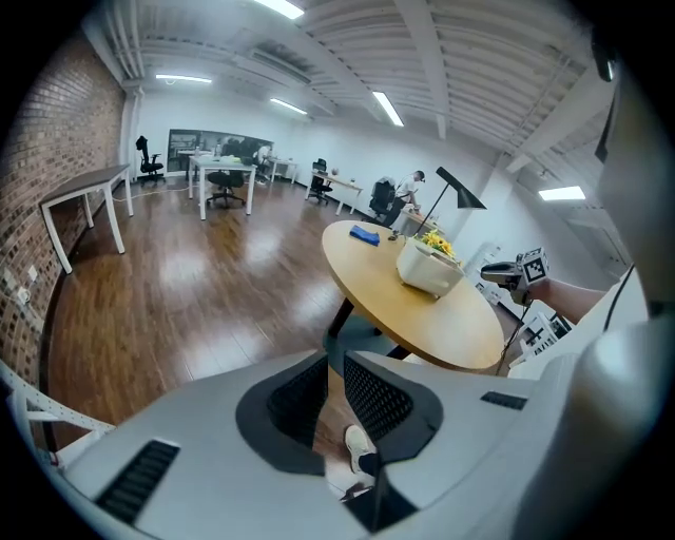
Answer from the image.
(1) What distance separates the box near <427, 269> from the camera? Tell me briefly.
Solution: From the viewpoint of this photo, the box near <427, 269> is 0.44 m away.
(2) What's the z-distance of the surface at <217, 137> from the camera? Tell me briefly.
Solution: The surface at <217, 137> sits 3.04 m from the camera.
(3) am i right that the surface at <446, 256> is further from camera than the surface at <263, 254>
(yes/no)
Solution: No.
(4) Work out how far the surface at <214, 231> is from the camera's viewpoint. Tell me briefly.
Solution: Seen from the camera, the surface at <214, 231> lies at a depth of 1.54 m.
